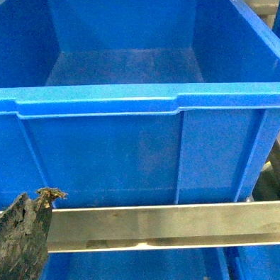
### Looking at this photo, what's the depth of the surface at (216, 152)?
262 millimeters or so.

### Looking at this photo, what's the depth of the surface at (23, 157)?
263 millimeters or so.

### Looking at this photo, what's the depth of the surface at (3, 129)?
240 millimeters or so.

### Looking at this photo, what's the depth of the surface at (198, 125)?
238 millimeters or so.

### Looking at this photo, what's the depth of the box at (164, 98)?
203 millimeters or so.

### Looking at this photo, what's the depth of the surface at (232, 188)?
301 millimeters or so.

